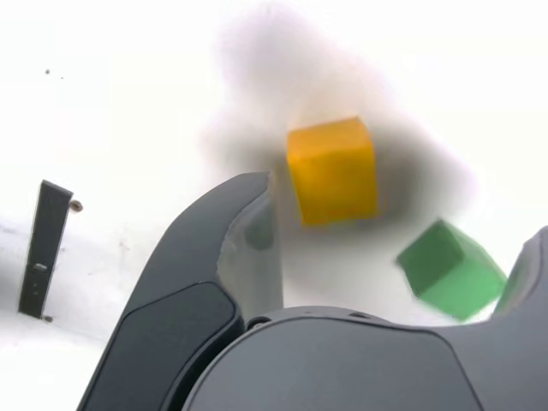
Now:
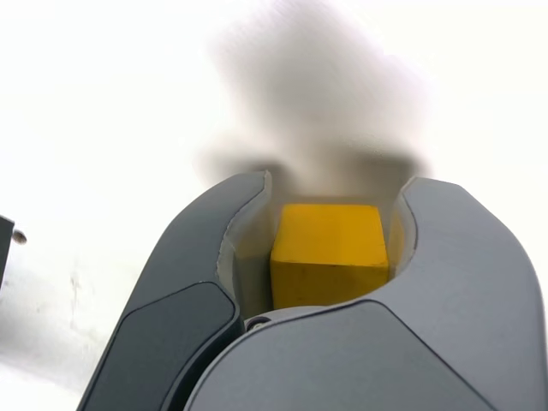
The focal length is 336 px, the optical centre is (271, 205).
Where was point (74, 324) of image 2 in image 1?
[120, 285]
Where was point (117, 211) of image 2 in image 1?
[163, 176]
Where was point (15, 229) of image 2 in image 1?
[73, 199]
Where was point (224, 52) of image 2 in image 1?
[256, 32]
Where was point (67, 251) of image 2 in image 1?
[117, 216]
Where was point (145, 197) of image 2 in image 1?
[187, 162]
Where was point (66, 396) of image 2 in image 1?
hidden
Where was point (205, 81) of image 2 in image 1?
[240, 58]
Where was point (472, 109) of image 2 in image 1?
[459, 69]
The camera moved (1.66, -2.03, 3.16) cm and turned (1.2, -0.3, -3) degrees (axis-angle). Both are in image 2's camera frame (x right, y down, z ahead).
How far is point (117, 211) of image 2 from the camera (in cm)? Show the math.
Match in image 1: (163, 176)
Lens distortion: small
Corrected for the turn = (163, 176) rotated by (-1.2, 0.3, 3) degrees = (167, 178)
Disparity in x = 167 - 117 = 50 px
Pixels from centre = 167 - 271 = -104 px
Depth = (focal length * move right - pixels from centre * move ahead) / disparity = (336 * 1.66 - (-104) * 3.16) / 50 = (557.76 - (-328.64)) / 50 = 886.4 / 50 = 17.7 cm
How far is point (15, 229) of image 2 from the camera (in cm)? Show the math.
Match in image 1: (73, 199)
Lens distortion: small
Corrected for the turn = (73, 199) rotated by (-1.2, 0.3, 3) degrees = (76, 196)
Disparity in x = 76 - 15 = 61 px
Pixels from centre = 76 - 271 = -195 px
Depth = (focal length * move right - pixels from centre * move ahead) / disparity = (336 * 1.66 - (-195) * 3.16) / 61 = (557.76 - (-616.2)) / 61 = 1173.96 / 61 = 19.2 cm
